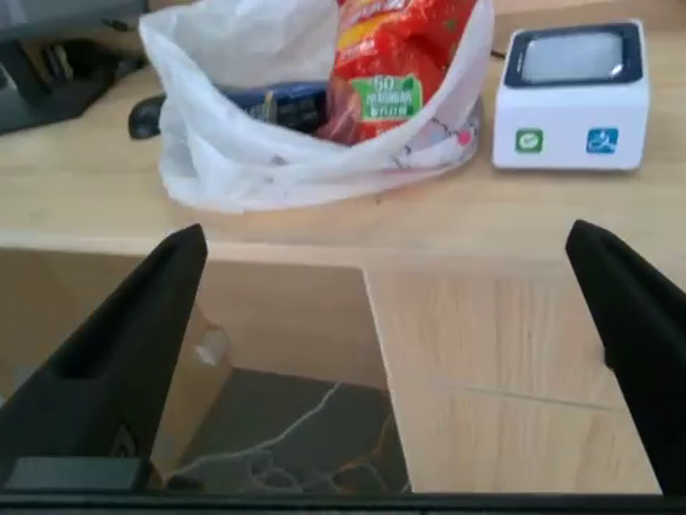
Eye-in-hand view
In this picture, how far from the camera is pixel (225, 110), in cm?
33.5

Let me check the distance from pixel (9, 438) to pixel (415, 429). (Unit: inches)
19.2

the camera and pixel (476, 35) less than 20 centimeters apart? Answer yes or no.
no

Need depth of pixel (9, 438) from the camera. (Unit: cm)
6.7

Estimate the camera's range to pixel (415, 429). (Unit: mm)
509

